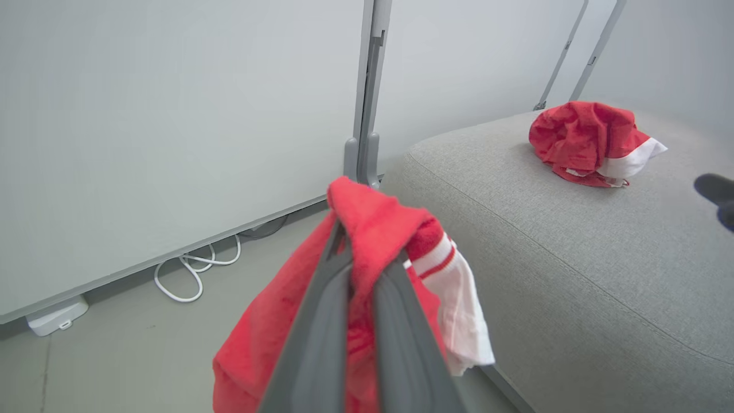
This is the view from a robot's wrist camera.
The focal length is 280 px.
What is the distance between the camera and pixel (184,187)? Use a full sentence.
Answer: From where the picture was taken, pixel (184,187) is about 54.6 centimeters away.
What distance is there between pixel (477,154) and pixel (635,190)? Use a full sentence.
Answer: The actual distance between pixel (477,154) and pixel (635,190) is close to 24.4 centimeters.
How far back from the lens is pixel (589,361)? Use a full sentence.
Answer: From the viewpoint of this photo, pixel (589,361) is 30.5 centimeters away.
Relative to pixel (542,150), how far back does pixel (260,129) sit? Use a full sentence.
Answer: Along the optical axis, pixel (260,129) lies beyond pixel (542,150) by 11.5 centimeters.
From where this photo was taken, how far away is pixel (635,190)? Use a full sentence.
Answer: Judging by eye, pixel (635,190) is 41.9 centimeters from the camera.
I'd like to know which is nearer the camera: pixel (477,154) or pixel (522,251). Use a full sentence.
Answer: Depth-wise, of pixel (477,154) and pixel (522,251), the nearer is pixel (522,251).
